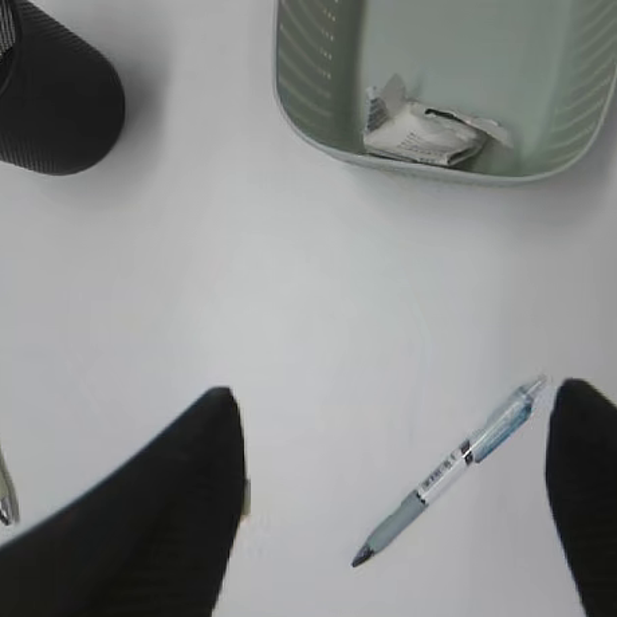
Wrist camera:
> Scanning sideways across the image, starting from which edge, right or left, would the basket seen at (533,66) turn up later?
left
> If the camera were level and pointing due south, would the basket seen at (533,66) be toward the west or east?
west
